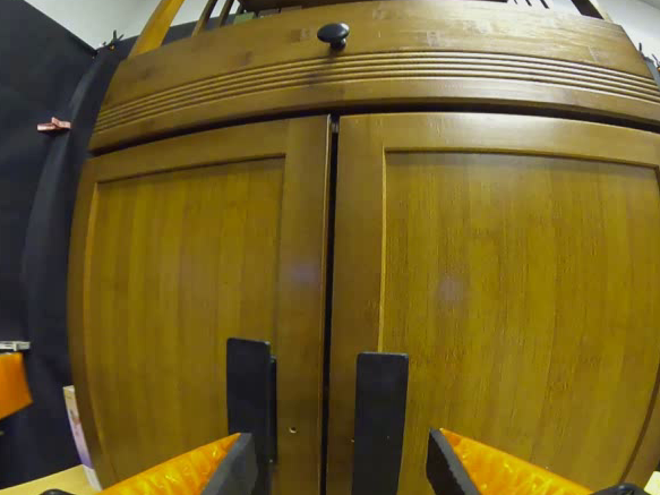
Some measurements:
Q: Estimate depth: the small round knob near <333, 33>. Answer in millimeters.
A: It's about 255 millimeters away.
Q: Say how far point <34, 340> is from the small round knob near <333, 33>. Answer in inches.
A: approx 40.3 inches
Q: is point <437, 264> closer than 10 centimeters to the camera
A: No.
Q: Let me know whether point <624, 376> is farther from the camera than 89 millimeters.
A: Yes.
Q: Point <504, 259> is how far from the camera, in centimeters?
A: I'd estimate 21.1 centimeters.
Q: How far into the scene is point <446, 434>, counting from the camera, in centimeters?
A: Maybe 12.9 centimeters.
